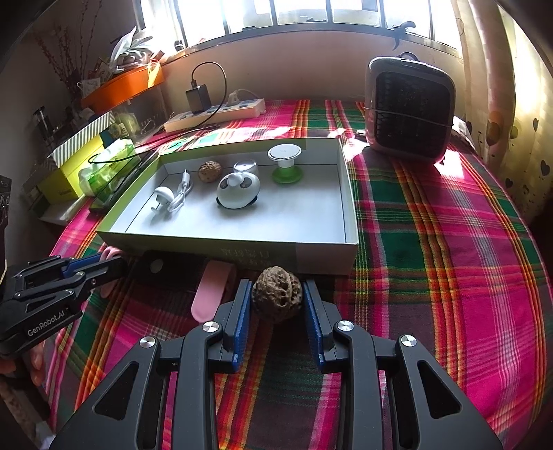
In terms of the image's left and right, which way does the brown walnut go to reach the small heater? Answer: right
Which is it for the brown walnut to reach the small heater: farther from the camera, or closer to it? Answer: farther
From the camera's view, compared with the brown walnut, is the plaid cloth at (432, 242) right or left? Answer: right
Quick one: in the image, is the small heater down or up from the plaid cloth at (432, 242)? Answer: up
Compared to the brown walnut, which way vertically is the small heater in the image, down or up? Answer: up
